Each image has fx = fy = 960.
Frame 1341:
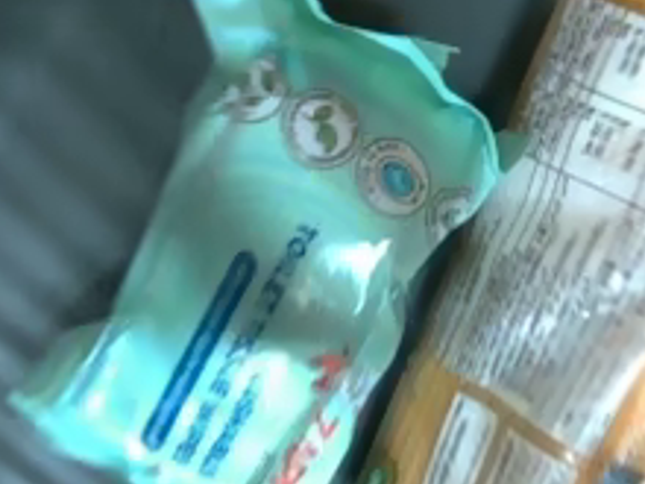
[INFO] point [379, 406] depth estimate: 21.7 centimetres
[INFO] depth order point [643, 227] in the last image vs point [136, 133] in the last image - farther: Point [136, 133] in the last image
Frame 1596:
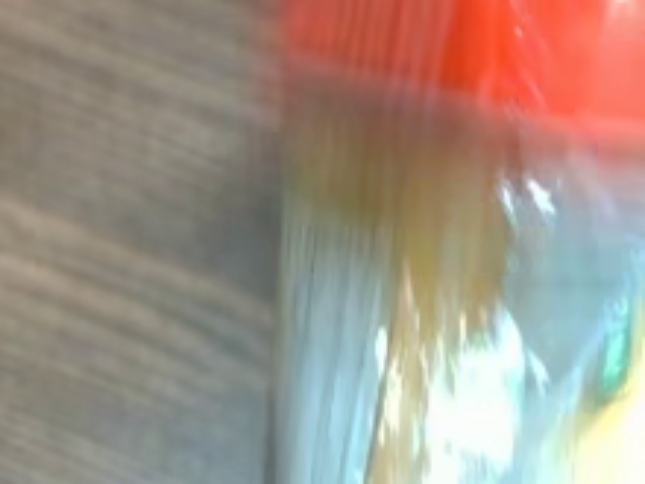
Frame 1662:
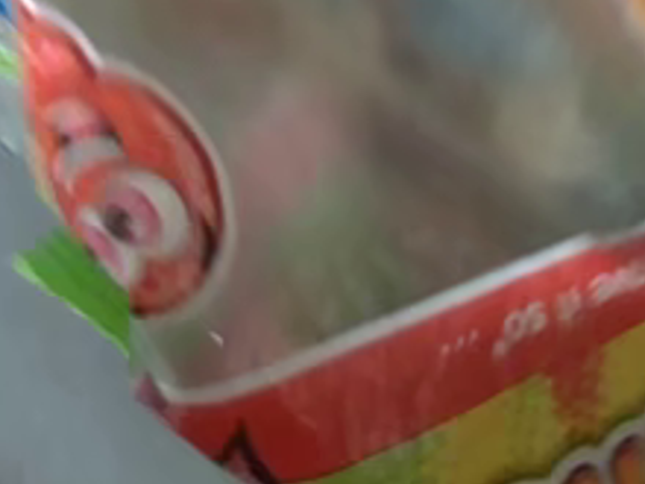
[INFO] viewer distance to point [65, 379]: 15.2 centimetres
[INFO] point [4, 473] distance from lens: 15.5 centimetres
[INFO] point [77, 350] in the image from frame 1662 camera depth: 15.2 centimetres
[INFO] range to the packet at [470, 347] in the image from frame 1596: 21.9 centimetres
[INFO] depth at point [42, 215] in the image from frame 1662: 15.1 centimetres
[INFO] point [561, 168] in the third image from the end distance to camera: 18.0 centimetres
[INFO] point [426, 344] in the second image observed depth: 22.3 centimetres
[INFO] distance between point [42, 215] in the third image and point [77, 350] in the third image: 2.1 centimetres
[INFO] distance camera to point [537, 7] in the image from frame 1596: 21.9 centimetres
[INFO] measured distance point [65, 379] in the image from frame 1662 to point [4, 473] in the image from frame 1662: 1.9 centimetres
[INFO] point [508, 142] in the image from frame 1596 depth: 22.0 centimetres
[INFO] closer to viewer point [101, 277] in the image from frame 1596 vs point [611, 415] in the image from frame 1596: Point [611, 415] in the image from frame 1596
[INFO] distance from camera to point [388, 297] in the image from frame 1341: 18.4 centimetres
